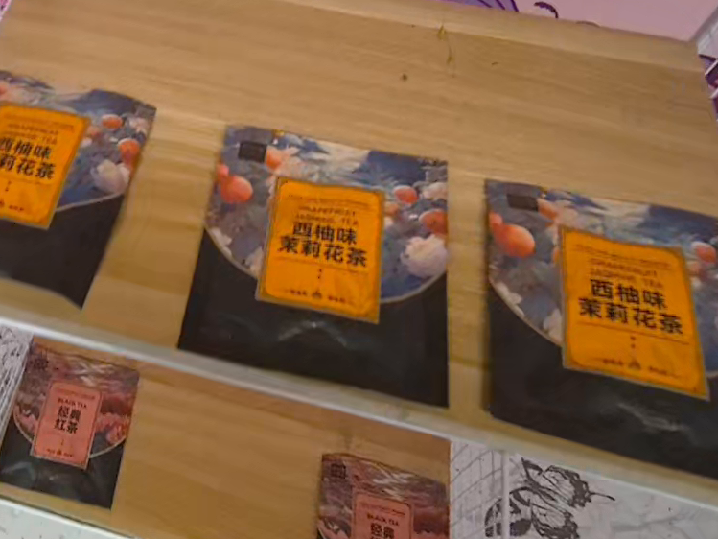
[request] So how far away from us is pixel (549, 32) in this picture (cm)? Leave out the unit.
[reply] 31.9
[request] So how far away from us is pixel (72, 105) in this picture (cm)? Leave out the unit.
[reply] 22.9
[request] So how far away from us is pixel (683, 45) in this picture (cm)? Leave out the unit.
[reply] 33.2
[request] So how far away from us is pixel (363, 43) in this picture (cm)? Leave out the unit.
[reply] 29.0
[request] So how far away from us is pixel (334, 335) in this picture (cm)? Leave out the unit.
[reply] 20.8
